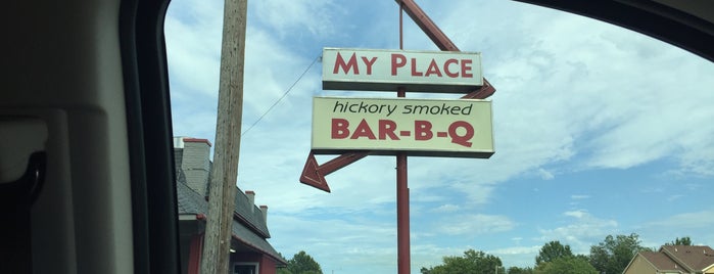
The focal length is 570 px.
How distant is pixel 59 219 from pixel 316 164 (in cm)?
1012

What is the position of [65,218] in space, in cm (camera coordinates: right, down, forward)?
(-83, 23, 165)

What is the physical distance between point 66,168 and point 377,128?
10369 millimetres

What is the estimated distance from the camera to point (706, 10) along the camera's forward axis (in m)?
1.53

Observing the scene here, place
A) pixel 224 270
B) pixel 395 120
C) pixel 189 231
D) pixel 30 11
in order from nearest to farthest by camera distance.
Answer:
pixel 30 11
pixel 224 270
pixel 189 231
pixel 395 120

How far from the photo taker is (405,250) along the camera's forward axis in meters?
11.2

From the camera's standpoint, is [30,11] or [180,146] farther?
[180,146]

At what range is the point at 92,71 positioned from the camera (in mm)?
1621

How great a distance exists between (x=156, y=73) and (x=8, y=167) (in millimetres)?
523

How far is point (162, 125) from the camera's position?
75.9 inches

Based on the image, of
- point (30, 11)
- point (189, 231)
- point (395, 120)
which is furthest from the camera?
point (395, 120)

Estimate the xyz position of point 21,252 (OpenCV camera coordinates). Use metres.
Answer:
(-0.94, 0.32, 1.61)

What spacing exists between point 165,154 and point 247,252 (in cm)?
1531

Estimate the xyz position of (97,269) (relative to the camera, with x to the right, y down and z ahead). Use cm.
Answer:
(-74, 38, 163)

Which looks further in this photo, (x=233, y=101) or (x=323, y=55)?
(x=323, y=55)

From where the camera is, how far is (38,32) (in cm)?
158

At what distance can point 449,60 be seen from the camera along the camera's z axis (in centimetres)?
1228

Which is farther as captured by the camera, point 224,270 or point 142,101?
point 224,270

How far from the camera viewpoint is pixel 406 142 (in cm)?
1183

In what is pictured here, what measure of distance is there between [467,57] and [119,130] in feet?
36.6

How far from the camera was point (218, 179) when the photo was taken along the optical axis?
21.7 feet

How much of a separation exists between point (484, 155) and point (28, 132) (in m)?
11.0

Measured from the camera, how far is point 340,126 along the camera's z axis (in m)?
12.0
